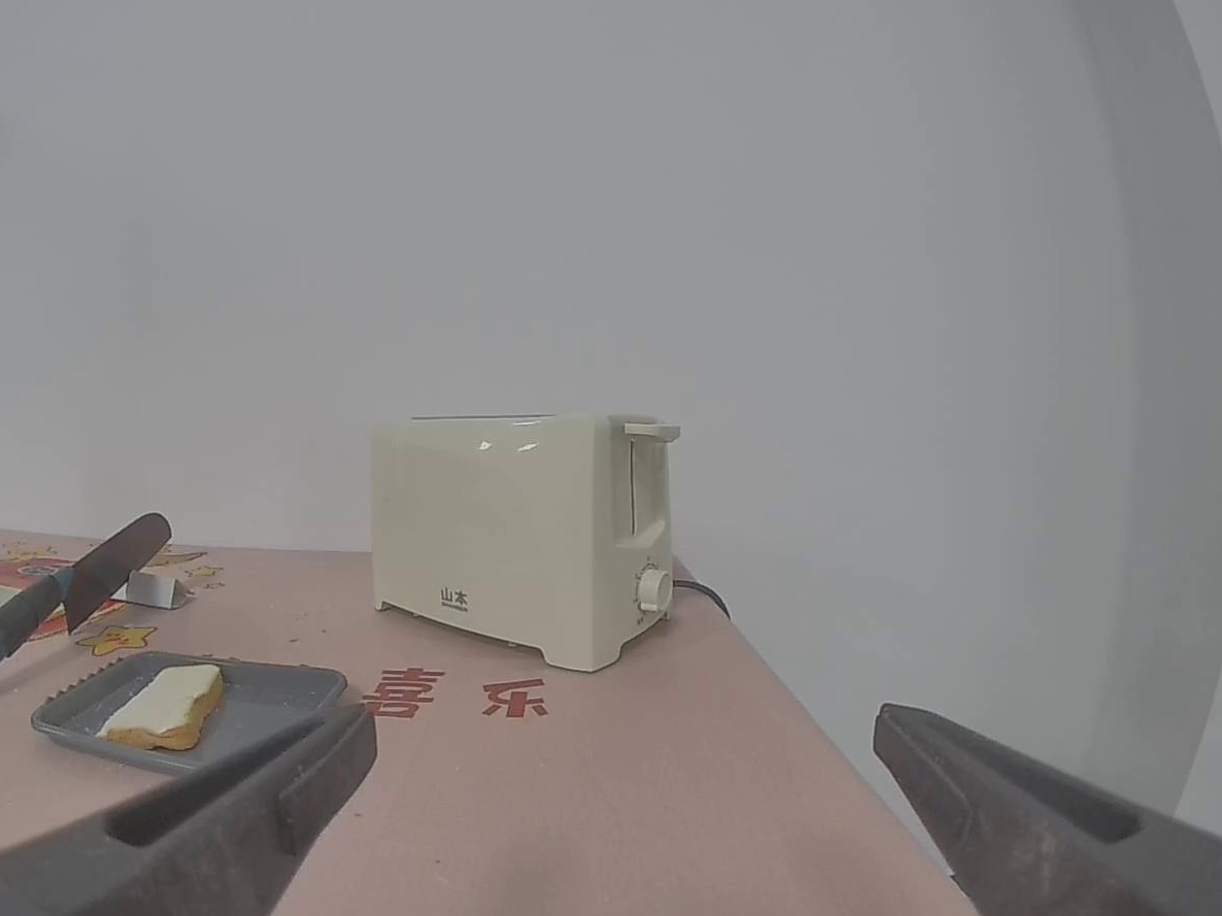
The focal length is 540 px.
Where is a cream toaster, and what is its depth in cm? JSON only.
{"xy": [513, 535], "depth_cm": 33.9}
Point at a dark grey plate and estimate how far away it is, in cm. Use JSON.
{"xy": [257, 693], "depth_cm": 25.6}
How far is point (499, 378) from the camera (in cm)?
62.3
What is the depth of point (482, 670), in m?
0.32
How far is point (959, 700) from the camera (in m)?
0.72
